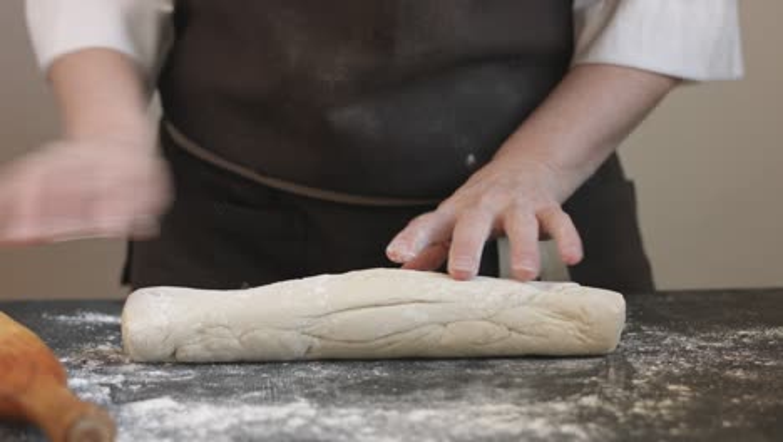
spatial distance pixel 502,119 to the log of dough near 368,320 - 0.40 metres
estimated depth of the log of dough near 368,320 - 1.52 metres
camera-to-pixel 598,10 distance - 1.83 metres
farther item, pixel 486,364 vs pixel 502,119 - Pixel 502,119
